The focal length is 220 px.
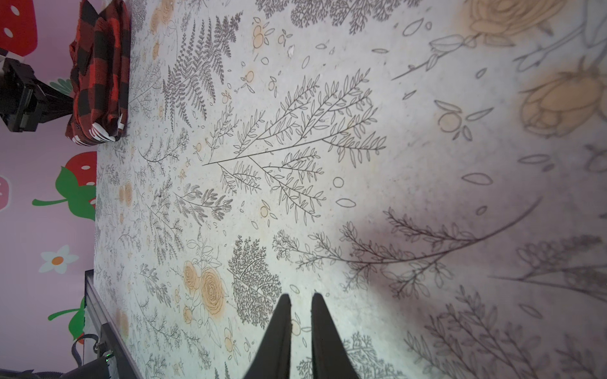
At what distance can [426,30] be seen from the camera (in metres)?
0.094

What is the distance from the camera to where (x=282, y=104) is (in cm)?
14.6

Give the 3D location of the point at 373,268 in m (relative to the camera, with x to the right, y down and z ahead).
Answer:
(0.035, 0.037, 0.109)

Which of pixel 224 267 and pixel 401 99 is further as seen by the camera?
pixel 224 267

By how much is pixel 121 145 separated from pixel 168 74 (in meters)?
0.203

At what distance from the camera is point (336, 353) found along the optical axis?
64 mm

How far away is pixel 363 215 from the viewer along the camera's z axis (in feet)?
0.368

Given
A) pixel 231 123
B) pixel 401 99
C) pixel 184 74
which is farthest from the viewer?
pixel 184 74

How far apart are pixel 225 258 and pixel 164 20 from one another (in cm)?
28.7

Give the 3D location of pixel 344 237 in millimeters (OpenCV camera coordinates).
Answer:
(22, 24, 118)

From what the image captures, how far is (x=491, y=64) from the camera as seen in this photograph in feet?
0.266

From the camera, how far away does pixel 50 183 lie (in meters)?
0.485

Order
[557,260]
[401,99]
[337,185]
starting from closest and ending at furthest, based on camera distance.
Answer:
[557,260], [401,99], [337,185]

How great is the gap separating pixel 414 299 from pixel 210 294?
17.4 cm

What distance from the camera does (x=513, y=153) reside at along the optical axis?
7.8 cm

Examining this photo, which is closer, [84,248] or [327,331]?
[327,331]

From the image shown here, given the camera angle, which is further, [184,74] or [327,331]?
[184,74]

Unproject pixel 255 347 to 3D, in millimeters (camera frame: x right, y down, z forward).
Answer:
(-36, 110, 163)

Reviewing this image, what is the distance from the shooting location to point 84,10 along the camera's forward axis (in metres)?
0.328

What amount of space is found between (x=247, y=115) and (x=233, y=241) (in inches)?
3.78

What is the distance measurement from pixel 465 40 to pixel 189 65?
0.240 metres

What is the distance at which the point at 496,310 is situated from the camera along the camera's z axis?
0.267ft

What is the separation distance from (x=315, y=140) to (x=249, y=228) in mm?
82
